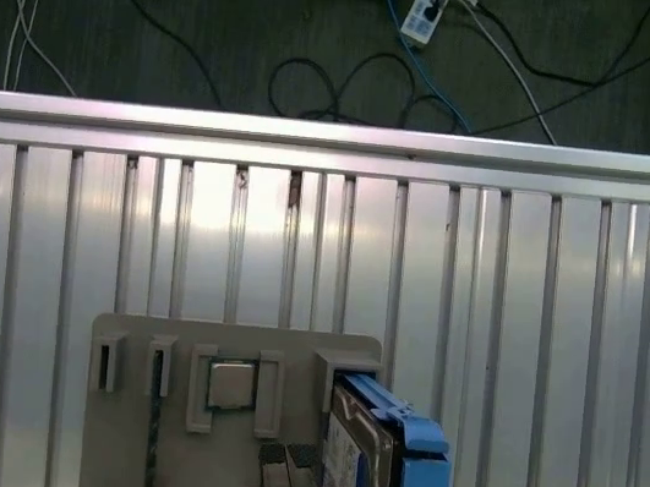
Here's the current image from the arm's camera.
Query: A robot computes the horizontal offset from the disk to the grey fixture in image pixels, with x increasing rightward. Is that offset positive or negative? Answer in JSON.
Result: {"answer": "negative"}
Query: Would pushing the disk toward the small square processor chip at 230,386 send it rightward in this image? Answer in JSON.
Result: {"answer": "no"}
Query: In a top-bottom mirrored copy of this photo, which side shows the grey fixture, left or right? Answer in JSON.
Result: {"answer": "left"}
